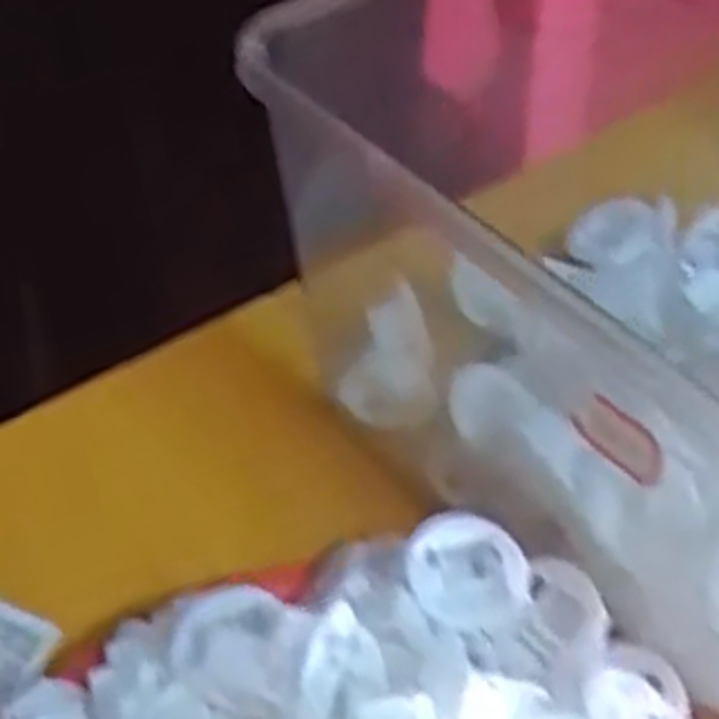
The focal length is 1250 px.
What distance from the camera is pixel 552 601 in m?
0.342

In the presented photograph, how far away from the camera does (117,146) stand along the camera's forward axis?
2.827ft

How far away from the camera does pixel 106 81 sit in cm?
81.9

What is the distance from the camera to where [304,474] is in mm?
452

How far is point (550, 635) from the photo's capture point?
33.9 centimetres

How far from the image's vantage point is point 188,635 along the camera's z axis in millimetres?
307

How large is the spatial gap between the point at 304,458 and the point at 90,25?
42.1 centimetres

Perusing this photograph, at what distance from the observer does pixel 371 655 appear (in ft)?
1.037

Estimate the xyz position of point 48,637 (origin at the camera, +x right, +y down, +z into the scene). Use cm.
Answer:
(-9.7, 8.6, 37.9)

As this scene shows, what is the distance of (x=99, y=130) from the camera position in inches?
33.47

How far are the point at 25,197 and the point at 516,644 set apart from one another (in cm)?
63.0

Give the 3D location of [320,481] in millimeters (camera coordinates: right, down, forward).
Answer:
(-14, 44, 451)

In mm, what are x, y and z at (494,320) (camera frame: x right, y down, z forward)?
(49, -14, 469)

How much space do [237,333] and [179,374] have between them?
0.028m

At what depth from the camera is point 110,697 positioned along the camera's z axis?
31.9 centimetres
